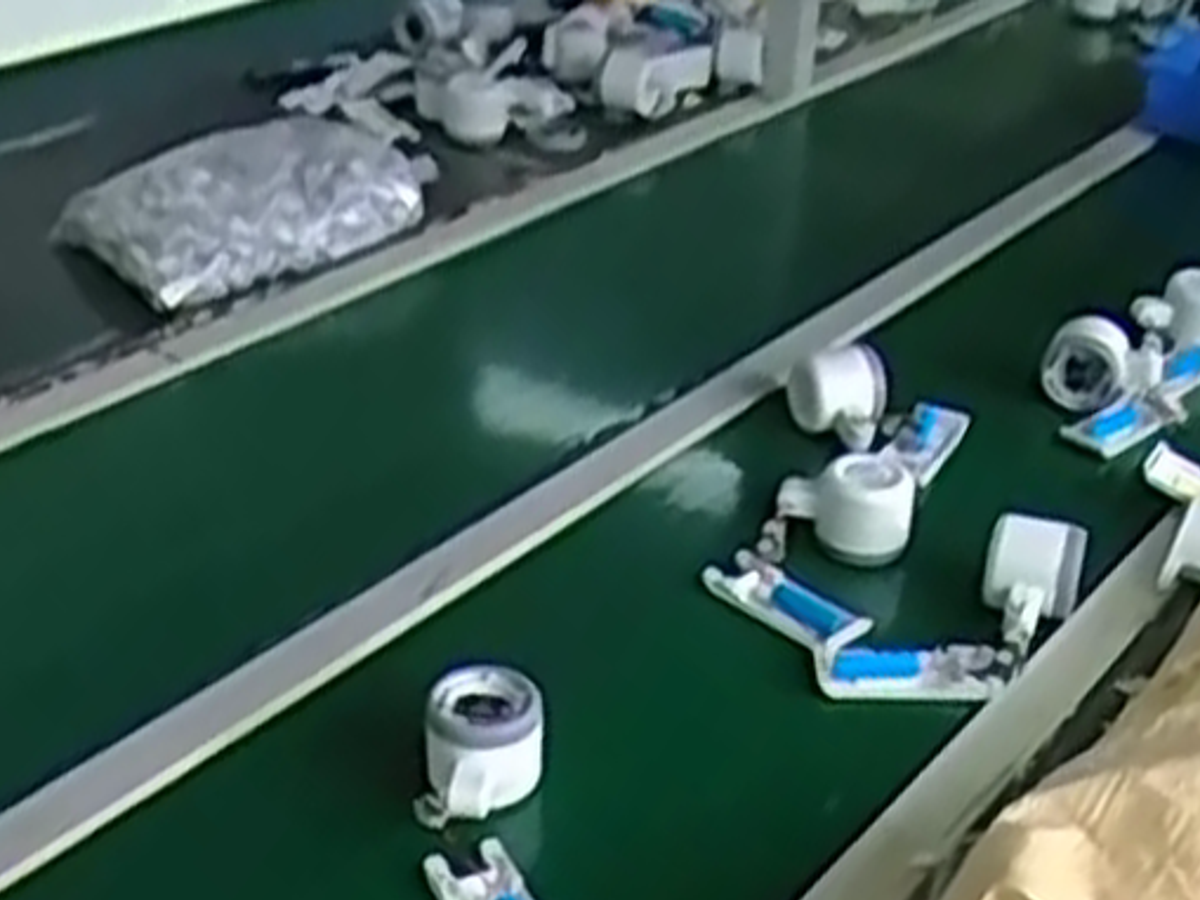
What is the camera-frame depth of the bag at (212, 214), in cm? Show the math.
Edge pixels: (64, 245), (388, 142)
Real size across the line of sight ≈ 27.2 cm
Size in the image = sqrt((388 - 64)^2 + (245 - 142)^2) = 340 px
Focal length ≈ 1760 px
Distance = focal length * real size / size in the image = 1760 * 27.2 / 340 = 140.8 cm
